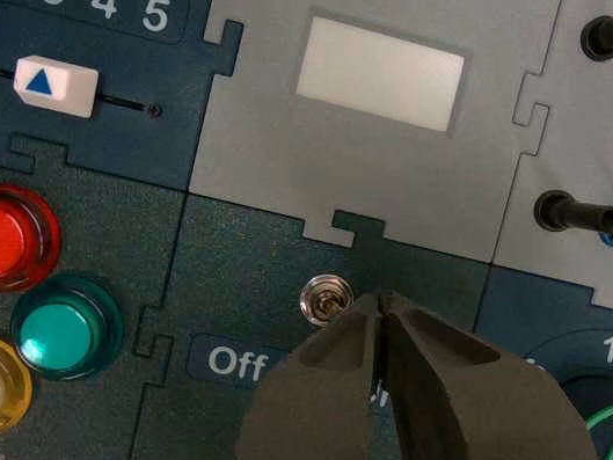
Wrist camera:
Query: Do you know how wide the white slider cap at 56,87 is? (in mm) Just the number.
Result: 14
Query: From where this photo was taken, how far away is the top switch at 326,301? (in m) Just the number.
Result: 0.16
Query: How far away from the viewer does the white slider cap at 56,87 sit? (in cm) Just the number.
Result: 13
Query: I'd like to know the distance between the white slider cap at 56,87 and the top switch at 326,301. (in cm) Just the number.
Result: 10
